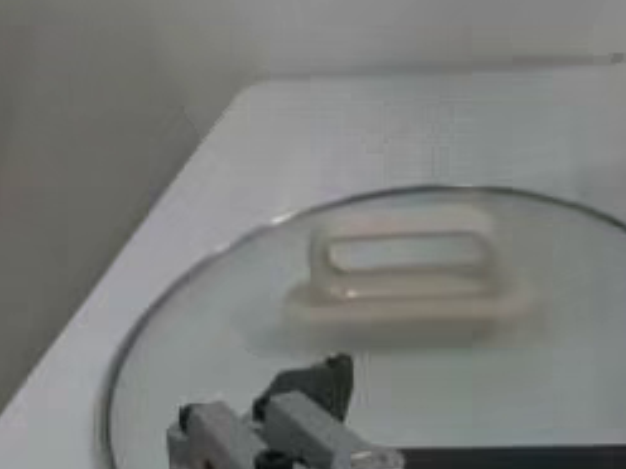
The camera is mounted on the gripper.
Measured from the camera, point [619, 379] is 14.0 inches away.
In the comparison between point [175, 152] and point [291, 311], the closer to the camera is point [291, 311].
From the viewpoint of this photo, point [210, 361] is 16.4 inches away.
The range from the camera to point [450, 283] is 14.9 inches.
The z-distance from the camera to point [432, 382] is 14.8 inches.
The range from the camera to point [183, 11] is 28.3 inches.
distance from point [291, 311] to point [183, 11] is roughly 15.2 inches
